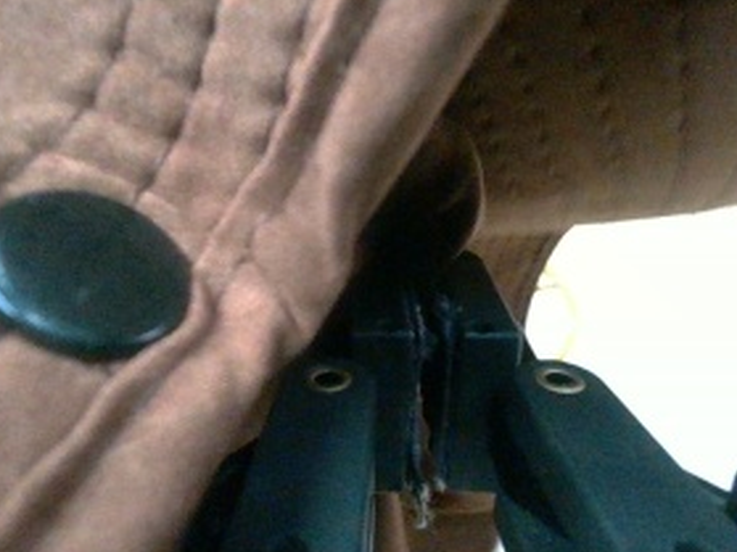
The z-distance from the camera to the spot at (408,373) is 8.0 cm.
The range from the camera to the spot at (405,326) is 8.0 cm.
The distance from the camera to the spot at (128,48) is 8.9 cm.
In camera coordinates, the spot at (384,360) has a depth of 8.0 cm.
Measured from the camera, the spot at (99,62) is 8.9 cm away.
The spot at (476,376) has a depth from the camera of 7.9 cm.
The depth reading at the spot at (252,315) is 8.3 cm.
